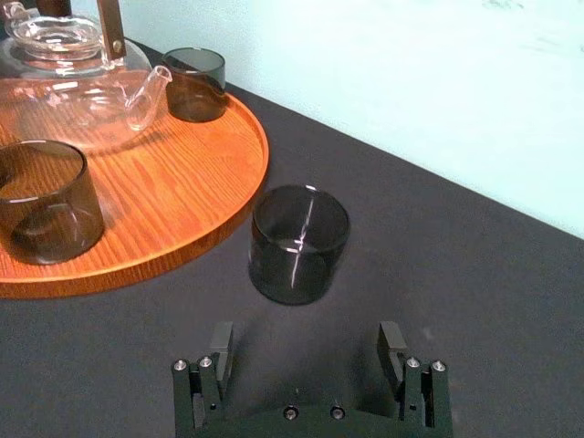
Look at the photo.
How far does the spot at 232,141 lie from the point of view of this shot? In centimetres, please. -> ~39.0 cm
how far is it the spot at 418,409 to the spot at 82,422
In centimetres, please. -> ~16.8 cm
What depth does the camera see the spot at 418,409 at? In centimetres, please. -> ~14.0 cm
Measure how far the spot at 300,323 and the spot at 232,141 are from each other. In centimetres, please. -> ~22.5 cm
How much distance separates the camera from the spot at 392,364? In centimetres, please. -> ~15.7 cm
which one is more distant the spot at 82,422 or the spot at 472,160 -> the spot at 472,160
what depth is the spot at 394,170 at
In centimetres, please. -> ~40.4 cm
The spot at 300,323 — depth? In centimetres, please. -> ~24.7 cm
